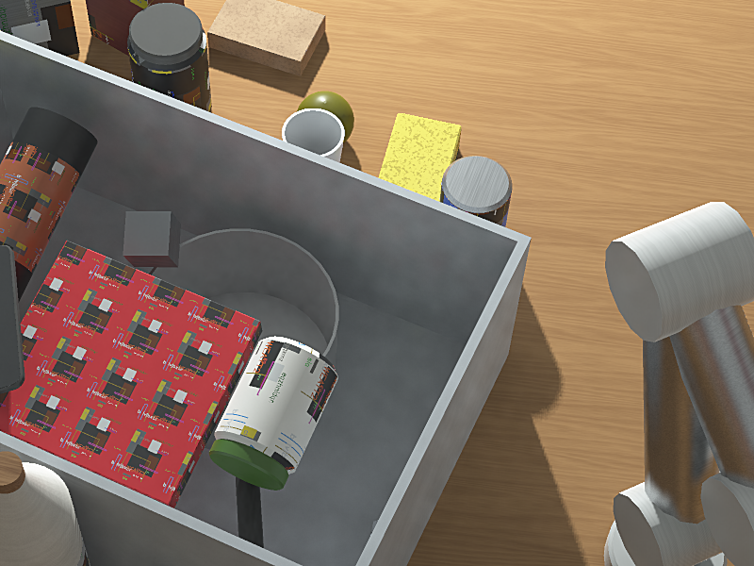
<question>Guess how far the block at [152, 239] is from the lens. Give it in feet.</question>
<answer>about 5.3 ft</answer>
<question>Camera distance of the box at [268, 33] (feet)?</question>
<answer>about 6.3 ft</answer>
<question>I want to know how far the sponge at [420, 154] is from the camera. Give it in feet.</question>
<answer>about 6.0 ft</answer>
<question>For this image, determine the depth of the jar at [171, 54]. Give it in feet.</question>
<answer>about 5.8 ft</answer>
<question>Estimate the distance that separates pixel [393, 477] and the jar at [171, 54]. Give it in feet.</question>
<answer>about 1.7 ft</answer>
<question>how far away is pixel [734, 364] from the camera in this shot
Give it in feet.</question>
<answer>about 4.4 ft</answer>
